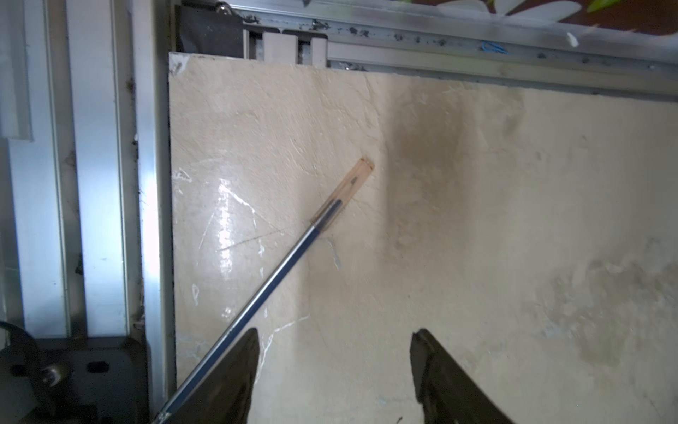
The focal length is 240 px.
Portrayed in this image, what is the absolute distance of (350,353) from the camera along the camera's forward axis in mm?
155

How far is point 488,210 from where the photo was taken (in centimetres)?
15.7

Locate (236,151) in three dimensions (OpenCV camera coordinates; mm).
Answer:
(-57, -31, 134)

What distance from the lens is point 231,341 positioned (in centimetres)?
14.3

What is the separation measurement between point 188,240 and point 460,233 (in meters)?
0.167

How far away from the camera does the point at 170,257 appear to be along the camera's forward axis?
13.8 cm

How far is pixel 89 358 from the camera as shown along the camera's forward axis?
0.407 feet

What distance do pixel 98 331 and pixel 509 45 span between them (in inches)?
11.91

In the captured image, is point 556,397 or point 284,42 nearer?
point 284,42

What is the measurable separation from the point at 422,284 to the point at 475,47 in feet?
0.499

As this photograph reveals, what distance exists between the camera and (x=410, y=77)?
14.3 cm

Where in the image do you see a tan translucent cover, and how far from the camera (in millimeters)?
(345, 191), 143 millimeters

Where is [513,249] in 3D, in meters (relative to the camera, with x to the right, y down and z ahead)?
(0.121, 0.026, 0.162)

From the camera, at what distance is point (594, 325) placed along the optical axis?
0.177 meters

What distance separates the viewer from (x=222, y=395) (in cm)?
6.6

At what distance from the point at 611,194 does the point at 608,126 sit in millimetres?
44

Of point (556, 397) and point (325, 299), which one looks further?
point (556, 397)
